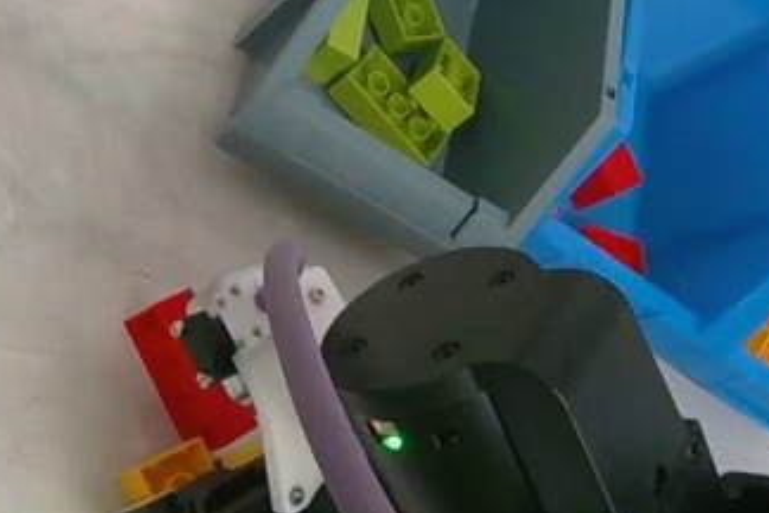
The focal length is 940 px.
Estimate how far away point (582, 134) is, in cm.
43.7
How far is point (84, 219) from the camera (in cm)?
40.3
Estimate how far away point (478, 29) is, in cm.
57.4
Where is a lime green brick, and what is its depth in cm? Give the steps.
Pixel: (371, 93)
Edges: (352, 71), (435, 153)
Size in the image = sqrt((435 - 352)**2 + (153 - 71)**2) = 117 px
Physical size ~ 6.2 cm
Depth = focal length * physical size / size in the image = 940 * 6.2 / 117 = 49.8 cm
